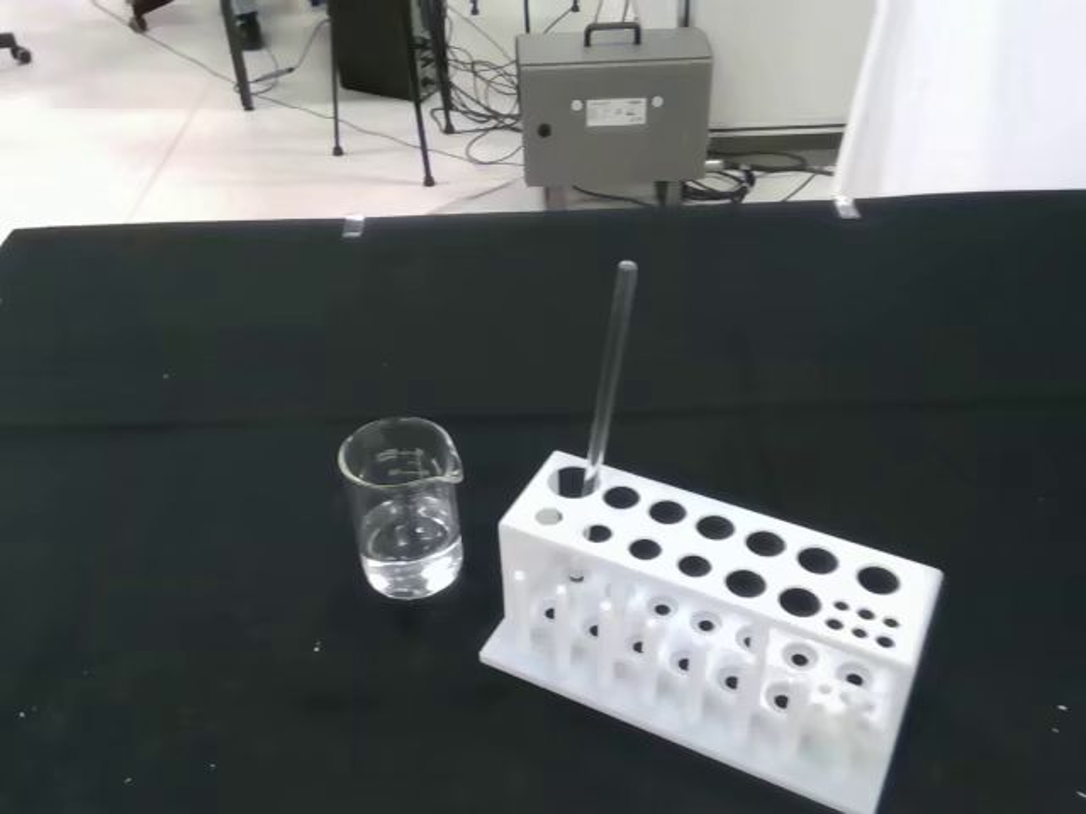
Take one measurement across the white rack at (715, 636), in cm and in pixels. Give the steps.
Physical span ≈ 23.1 cm
Edge pixels: (501, 569), (909, 697)
Span in pixels = sqrt((909 - 501)^2 + (697 - 569)^2) = 428 px
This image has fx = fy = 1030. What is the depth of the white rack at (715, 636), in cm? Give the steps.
Distance from the camera = focal length * physical span / span in pixels = 1030 * 23.1 / 428 = 55.6 cm
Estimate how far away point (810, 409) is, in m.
0.801
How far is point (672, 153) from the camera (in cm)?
258.1
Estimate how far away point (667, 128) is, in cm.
253.9
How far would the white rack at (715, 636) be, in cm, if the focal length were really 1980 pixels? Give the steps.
Distance from the camera = focal length * physical span / span in pixels = 1980 * 23.1 / 428 = 106.9 cm
